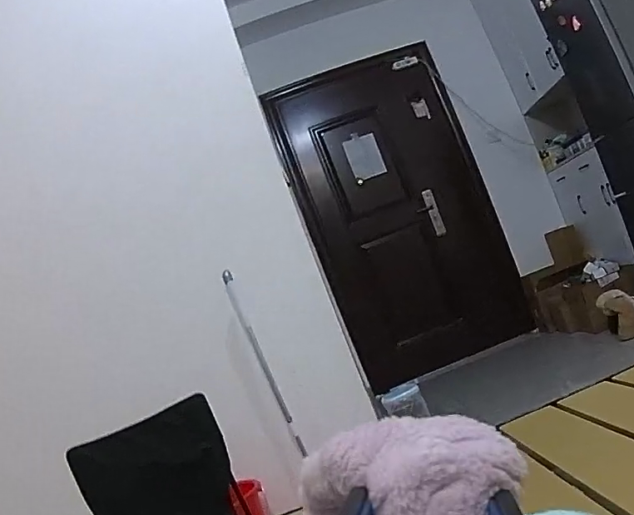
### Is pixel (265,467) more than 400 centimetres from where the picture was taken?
no

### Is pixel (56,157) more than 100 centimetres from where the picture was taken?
yes

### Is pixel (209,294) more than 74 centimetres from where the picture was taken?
yes

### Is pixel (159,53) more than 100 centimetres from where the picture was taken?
yes

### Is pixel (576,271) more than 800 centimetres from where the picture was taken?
no

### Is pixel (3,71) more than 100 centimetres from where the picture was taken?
yes

